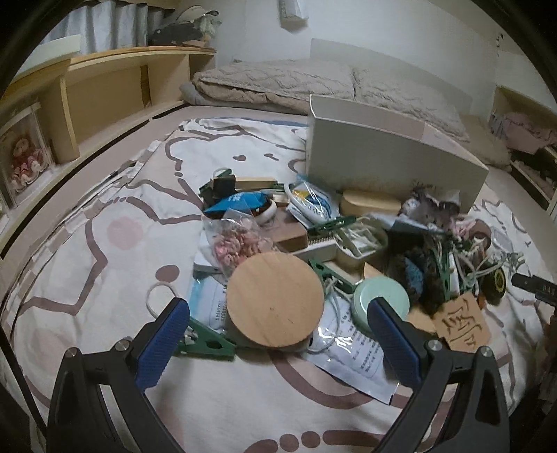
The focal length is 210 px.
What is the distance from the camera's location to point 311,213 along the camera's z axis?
8.58 inches

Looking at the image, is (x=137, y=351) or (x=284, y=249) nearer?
(x=137, y=351)

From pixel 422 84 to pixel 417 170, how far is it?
1.16m

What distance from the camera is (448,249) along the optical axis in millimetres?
163

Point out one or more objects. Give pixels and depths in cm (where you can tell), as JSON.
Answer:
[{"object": "round wooden lid", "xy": [275, 300], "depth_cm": 13.4}, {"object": "green clip", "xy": [205, 343], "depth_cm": 12.1}, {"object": "mint green round tin", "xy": [377, 287], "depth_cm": 15.6}, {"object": "white storage box", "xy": [390, 153], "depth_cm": 22.5}, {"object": "printed plastic pouch", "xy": [352, 355], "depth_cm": 12.9}, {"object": "carved character", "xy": [461, 326]}]

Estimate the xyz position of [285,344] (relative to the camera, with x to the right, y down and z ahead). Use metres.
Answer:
(0.006, 0.065, 0.120)

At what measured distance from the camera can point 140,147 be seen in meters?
0.41

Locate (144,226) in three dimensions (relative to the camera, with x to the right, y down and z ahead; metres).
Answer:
(-0.148, -0.014, 0.208)

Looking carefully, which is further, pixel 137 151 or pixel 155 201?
pixel 137 151

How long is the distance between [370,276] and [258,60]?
1299 mm

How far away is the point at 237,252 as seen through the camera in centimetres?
16.3

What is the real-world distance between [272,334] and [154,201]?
0.22 meters

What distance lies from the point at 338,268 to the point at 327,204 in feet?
0.27

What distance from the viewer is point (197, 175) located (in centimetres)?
30.5

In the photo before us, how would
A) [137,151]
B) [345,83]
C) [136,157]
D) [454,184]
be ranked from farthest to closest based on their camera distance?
[345,83]
[137,151]
[136,157]
[454,184]

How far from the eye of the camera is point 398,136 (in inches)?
8.11

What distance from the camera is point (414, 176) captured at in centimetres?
23.9

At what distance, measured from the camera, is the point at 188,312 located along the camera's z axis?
106 millimetres
